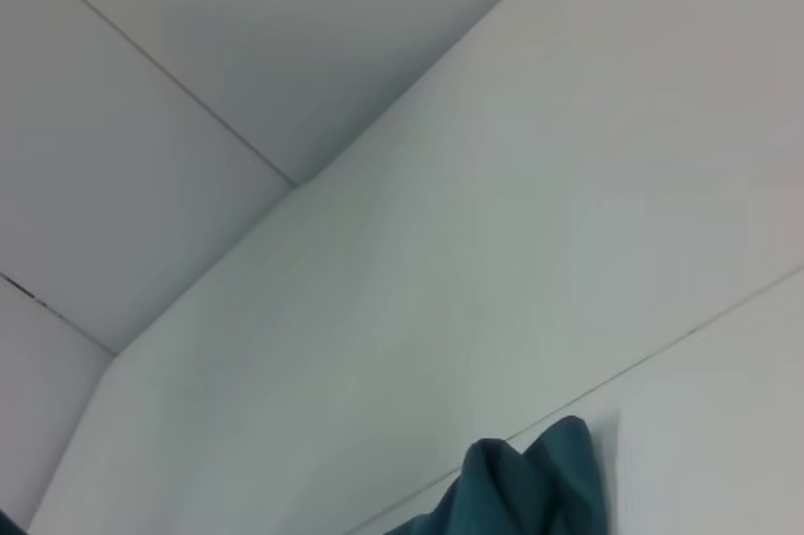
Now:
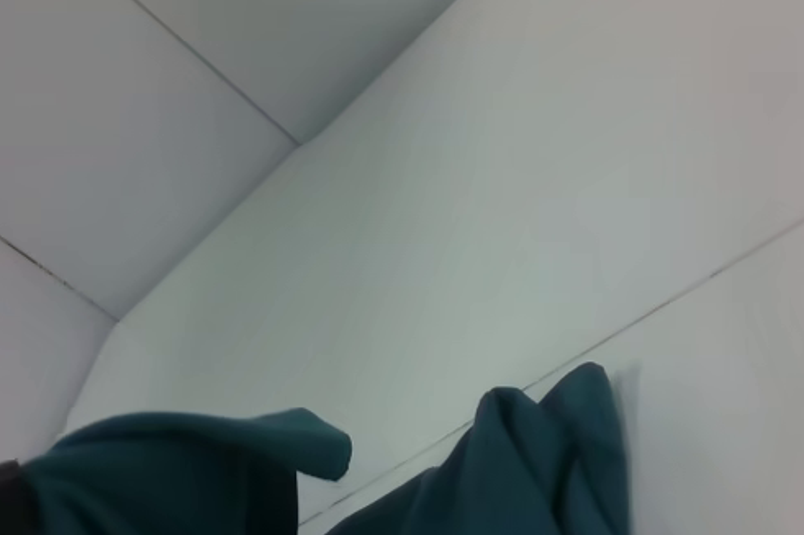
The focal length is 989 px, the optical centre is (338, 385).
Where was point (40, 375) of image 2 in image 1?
[36, 408]
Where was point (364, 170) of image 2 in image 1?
[358, 213]
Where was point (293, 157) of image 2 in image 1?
[289, 197]
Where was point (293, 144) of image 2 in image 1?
[290, 185]
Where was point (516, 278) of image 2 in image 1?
[503, 328]
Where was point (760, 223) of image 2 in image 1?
[735, 283]
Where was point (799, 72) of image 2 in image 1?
[774, 136]
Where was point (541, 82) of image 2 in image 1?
[529, 134]
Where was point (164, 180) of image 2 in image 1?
[162, 218]
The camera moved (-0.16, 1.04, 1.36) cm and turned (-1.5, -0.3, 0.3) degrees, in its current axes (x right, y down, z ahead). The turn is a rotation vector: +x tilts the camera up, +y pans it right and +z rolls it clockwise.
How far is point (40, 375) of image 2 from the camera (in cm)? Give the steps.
Match in image 1: (36, 408)
Lens distortion: small
Without the rotation = (36, 408) rotated by (1.5, 0.3, -0.3) degrees = (42, 384)
Disparity in y = 384 - 375 = 9 px, too small to triangulate
Depth by eye ≈ 120.1 cm
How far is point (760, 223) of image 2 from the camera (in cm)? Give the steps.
Match in image 1: (735, 283)
Lens distortion: small
Without the rotation = (735, 283) rotated by (1.5, 0.3, -0.3) degrees = (742, 254)
Disparity in y = 254 - 223 = 31 px
Pixels from centre = 254 - 385 = -131 px
Depth = (focal length · move down - pixels from centre · move ahead) / disparity = (989 · 1.04 - (-131) · 1.36) / 31 = (1028.56 - (-178.16)) / 31 = 1206.72 / 31 = 38.9 cm
